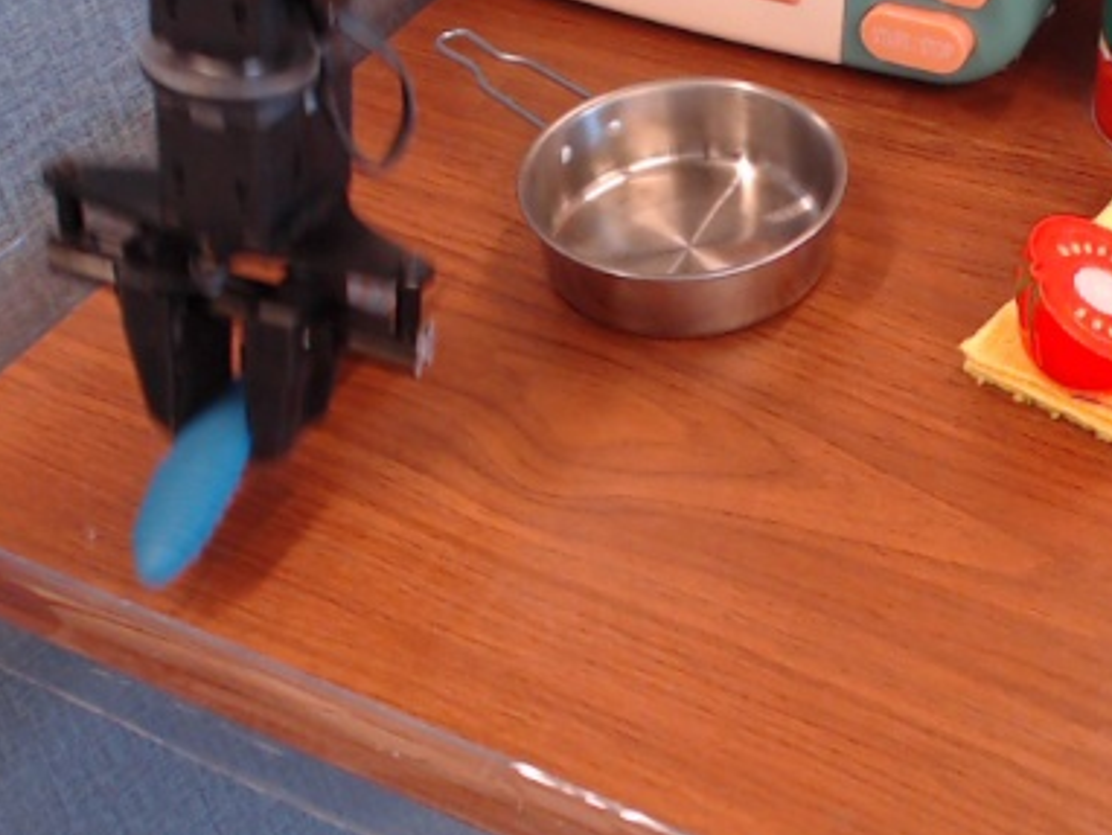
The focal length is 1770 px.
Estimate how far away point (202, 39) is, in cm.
39.9
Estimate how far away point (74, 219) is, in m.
0.450
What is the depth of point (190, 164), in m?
0.420
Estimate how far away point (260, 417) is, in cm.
45.7
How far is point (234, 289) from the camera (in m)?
0.446
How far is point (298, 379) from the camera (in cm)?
44.6
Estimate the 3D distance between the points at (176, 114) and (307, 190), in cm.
3.9
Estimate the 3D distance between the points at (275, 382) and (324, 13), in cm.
9.6
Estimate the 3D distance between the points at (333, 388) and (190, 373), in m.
0.036
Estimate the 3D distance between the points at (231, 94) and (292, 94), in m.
0.014
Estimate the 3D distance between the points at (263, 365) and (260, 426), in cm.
2.1
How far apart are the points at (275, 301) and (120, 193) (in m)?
0.046
